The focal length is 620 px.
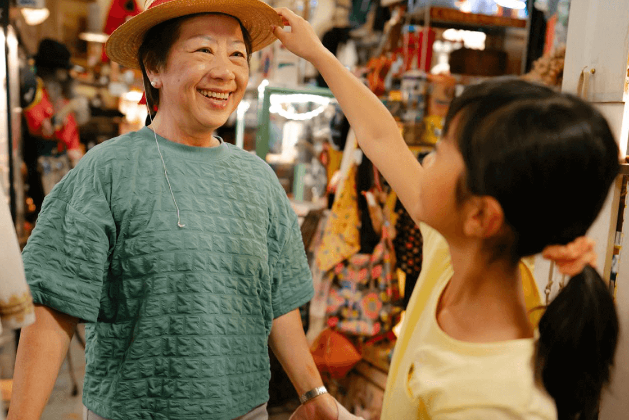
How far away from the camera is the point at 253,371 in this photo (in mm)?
1390

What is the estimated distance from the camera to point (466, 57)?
3.67 metres

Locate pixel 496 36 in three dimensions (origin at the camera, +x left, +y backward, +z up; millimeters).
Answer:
(-1124, -3976, 1072)

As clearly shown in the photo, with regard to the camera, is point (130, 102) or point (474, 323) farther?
point (130, 102)

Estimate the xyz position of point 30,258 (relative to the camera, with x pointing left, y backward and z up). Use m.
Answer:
(0.55, -1.17, -0.09)

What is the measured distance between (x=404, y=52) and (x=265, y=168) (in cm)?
251

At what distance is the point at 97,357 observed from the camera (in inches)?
51.1

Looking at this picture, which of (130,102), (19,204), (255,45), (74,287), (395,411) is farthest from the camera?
(130,102)

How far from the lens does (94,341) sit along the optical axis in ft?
4.30

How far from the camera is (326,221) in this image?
3.58m

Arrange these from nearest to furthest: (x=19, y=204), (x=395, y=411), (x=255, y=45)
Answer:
(x=395, y=411) < (x=255, y=45) < (x=19, y=204)

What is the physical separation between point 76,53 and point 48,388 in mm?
6191

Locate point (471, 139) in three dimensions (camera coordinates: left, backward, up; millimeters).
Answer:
(-201, -811, 89)

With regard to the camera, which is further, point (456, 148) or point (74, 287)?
point (74, 287)

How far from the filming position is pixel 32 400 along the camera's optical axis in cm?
111

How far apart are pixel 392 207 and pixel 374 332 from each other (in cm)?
66

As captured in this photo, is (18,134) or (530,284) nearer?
(530,284)

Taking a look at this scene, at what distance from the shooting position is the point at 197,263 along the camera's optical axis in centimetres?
129

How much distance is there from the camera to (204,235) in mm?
1308

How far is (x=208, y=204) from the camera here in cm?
134

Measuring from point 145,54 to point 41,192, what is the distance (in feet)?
12.5

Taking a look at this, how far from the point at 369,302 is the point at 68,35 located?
516 centimetres

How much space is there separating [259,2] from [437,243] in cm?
69
